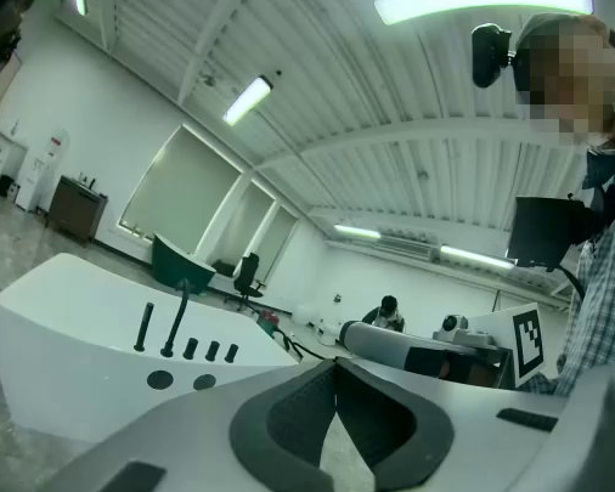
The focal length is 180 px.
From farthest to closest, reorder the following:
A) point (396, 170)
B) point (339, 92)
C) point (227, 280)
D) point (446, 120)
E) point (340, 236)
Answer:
point (340, 236), point (227, 280), point (396, 170), point (339, 92), point (446, 120)

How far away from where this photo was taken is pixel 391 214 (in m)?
3.129

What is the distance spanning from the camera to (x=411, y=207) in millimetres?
2680

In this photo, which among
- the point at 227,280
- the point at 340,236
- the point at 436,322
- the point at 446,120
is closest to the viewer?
the point at 446,120

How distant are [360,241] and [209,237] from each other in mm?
3611

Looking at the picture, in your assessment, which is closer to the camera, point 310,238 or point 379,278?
point 379,278

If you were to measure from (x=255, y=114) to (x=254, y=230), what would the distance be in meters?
2.521

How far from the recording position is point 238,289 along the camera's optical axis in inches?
148.81

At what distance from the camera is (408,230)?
3249mm

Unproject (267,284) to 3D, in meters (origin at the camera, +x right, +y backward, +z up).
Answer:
(-1.043, -4.720, -1.005)

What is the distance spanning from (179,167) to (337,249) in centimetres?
438.0

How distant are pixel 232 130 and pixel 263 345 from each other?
3730 millimetres

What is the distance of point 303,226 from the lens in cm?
511.8

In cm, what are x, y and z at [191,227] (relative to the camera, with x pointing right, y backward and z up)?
(-239.6, -354.9, 40.7)

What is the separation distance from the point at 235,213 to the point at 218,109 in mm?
2085

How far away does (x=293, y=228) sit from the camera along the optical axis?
16.358ft

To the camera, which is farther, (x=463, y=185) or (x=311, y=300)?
(x=311, y=300)

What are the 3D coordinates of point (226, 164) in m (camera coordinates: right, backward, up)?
(-1.747, -3.734, 1.760)

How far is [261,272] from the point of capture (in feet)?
15.365

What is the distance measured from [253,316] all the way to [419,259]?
3.681m

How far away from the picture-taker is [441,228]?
2411 mm

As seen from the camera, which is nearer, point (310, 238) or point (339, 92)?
point (339, 92)

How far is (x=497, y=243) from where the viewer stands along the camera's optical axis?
70.92 inches
